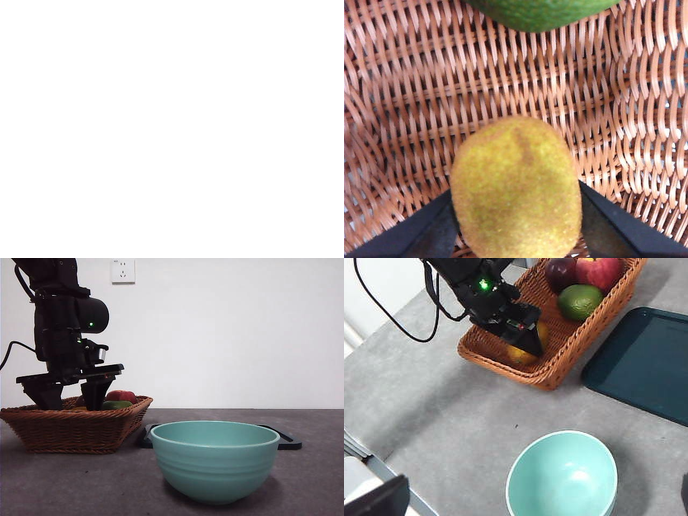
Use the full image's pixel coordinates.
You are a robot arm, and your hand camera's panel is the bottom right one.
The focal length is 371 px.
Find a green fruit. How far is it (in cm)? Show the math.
Location: (580, 300)
Edge pixels: (563, 315), (593, 286)
Apparent span = √((593 - 563)² + (315 - 286)²) = 42 px
Real span ≈ 6.1 cm
Distance from the camera = focal length · real span / apparent span = 371 · 6.1 / 42 = 53.9 cm
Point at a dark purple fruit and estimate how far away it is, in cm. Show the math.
Location: (561, 273)
Edge pixels: (547, 279), (575, 265)
Apparent span = √((575 - 547)² + (279 - 265)²) = 31 px
Real span ≈ 5.2 cm
Distance from the camera = focal length · real span / apparent span = 371 · 5.2 / 31 = 62.2 cm
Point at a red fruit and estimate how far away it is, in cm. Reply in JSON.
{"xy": [598, 265], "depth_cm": 55.1}
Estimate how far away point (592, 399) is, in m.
0.503
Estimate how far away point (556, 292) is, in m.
0.632
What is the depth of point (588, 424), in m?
0.483
